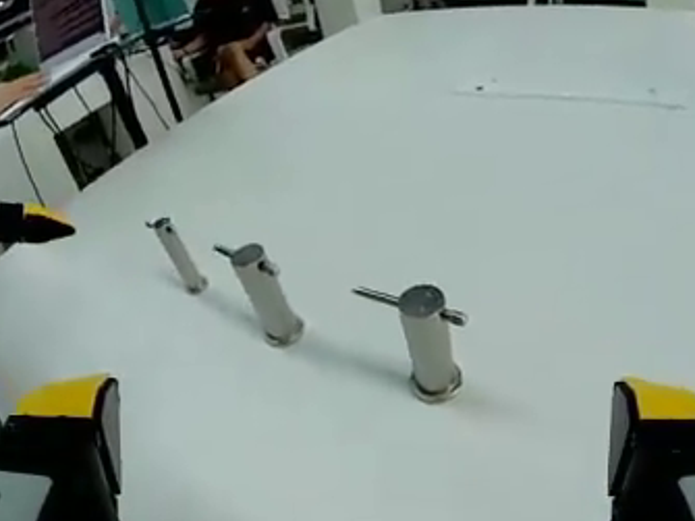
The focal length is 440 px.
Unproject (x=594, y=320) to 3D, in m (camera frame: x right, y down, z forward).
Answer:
(0.135, 0.038, 0.215)

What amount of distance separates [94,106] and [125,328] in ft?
6.201

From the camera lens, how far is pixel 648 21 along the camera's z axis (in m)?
0.616

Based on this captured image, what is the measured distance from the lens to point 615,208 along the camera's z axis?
0.908ft

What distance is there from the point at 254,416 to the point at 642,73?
575 millimetres

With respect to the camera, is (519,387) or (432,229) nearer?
(519,387)

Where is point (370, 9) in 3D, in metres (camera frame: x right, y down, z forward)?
(0.200, -2.080, 3.241)

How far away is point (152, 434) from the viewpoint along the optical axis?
0.736 ft

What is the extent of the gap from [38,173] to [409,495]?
2049 mm

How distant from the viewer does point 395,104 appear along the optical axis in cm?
51.8

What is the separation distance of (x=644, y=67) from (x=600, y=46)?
0.378ft

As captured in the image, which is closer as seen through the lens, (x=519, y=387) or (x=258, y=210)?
(x=519, y=387)

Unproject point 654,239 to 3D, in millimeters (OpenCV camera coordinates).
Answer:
(204, -6, 243)

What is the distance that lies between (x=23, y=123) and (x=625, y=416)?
6.965 feet

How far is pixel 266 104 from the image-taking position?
0.639m

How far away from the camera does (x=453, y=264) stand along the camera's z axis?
28.1cm

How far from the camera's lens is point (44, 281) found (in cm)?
38.6

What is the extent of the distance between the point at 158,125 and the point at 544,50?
197.7 centimetres

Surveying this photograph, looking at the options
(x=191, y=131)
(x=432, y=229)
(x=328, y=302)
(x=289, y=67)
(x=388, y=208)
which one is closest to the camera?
(x=328, y=302)

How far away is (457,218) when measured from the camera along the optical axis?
1.035ft

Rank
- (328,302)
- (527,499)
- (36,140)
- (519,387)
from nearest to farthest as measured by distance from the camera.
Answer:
1. (527,499)
2. (519,387)
3. (328,302)
4. (36,140)

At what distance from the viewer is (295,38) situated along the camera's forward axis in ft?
10.987
